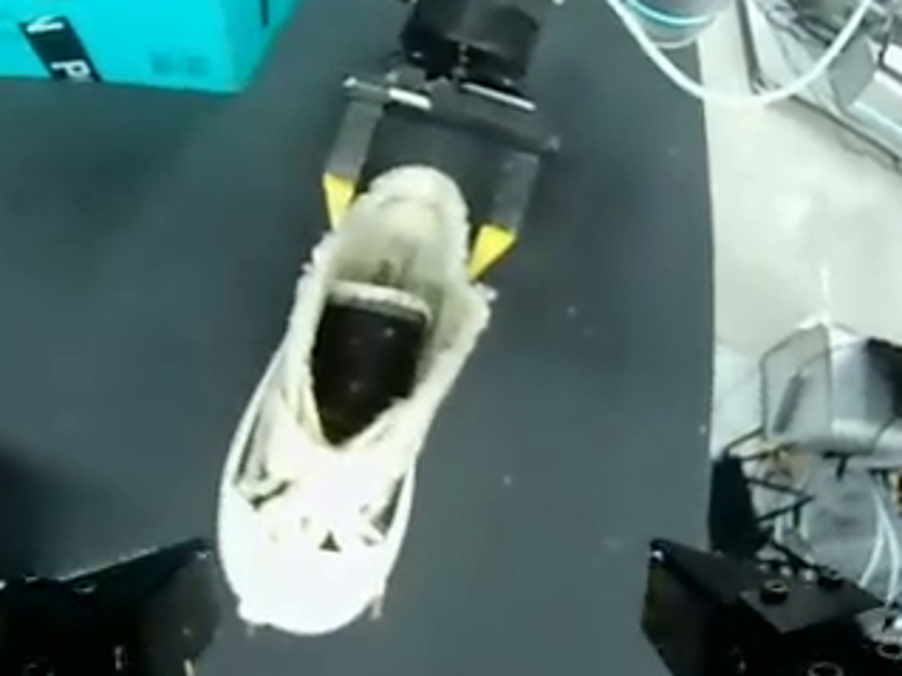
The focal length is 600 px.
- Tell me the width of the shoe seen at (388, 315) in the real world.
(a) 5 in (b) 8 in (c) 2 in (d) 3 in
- d
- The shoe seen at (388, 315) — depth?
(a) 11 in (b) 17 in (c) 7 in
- a
